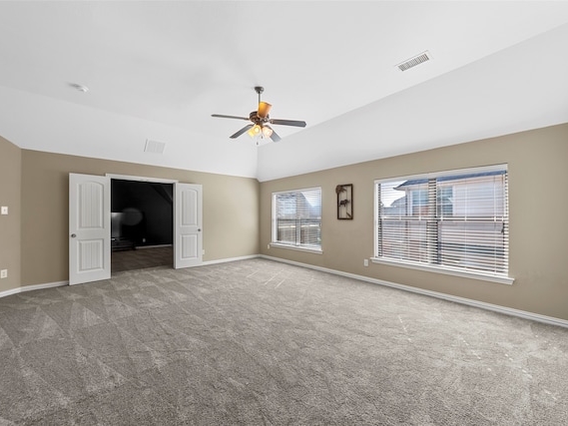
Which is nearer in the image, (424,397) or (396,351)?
(424,397)

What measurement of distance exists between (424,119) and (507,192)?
147 centimetres

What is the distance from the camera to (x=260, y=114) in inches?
139

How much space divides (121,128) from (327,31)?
4.09 metres

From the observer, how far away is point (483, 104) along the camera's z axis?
336cm

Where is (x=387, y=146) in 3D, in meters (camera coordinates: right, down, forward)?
(1.79, -1.15, 4.64)

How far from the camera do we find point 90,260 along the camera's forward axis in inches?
201

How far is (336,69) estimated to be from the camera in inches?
129

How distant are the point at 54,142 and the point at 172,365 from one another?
179 inches

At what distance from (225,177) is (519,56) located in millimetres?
5960

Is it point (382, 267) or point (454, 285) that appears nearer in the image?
point (454, 285)

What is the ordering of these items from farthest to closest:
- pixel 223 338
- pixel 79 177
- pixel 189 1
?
pixel 79 177 → pixel 223 338 → pixel 189 1

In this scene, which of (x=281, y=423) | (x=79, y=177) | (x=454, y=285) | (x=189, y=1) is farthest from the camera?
(x=79, y=177)

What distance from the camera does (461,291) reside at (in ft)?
13.1

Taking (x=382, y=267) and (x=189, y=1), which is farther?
(x=382, y=267)

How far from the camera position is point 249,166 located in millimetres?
7269

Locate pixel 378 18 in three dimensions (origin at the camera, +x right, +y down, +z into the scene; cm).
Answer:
(88, -180, 248)

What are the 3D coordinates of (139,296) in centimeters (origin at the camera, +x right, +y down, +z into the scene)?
(-228, 132, 422)

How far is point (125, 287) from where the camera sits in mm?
4704

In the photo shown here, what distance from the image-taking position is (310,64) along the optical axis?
318 cm

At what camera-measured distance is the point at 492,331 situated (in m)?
3.07

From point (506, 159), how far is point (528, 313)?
2005 mm

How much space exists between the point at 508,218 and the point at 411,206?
1364 mm
